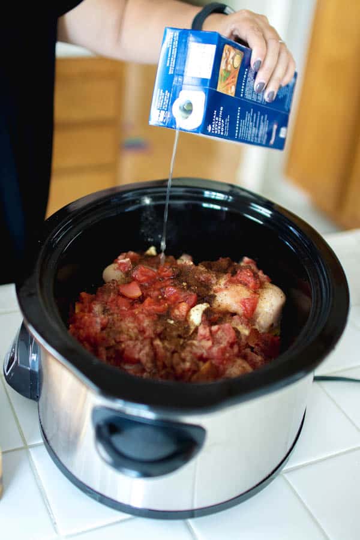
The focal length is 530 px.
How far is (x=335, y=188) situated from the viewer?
2949 mm

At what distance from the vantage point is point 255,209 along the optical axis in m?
0.94

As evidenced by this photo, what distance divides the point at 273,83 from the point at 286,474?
0.65m

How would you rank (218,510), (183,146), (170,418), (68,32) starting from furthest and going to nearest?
(183,146) > (68,32) > (218,510) > (170,418)

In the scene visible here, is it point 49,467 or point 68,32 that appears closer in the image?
point 49,467

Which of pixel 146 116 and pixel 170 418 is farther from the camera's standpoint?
pixel 146 116

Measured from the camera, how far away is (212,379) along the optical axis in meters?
0.71

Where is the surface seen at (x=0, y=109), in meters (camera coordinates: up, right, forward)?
(0.34, -0.38, 1.12)

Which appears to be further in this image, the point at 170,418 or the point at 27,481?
the point at 27,481

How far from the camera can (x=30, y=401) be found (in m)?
0.83

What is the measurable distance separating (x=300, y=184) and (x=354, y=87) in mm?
679

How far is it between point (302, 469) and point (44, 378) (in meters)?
0.39

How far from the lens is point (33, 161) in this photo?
123 centimetres

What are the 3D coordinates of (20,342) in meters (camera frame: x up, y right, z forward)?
(-0.10, -0.23, 0.76)

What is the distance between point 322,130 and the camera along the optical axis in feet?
9.61

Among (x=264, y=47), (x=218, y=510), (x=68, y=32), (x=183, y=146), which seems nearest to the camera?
(x=218, y=510)

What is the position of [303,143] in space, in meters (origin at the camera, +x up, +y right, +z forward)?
(0.74, 0.72, 3.09)

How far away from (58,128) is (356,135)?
1.50 m

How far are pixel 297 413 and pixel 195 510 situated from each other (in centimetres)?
18

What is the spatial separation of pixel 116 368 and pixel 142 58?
3.11 ft

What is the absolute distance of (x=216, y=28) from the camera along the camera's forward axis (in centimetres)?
107

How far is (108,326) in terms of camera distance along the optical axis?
2.56 ft

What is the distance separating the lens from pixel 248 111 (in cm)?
91
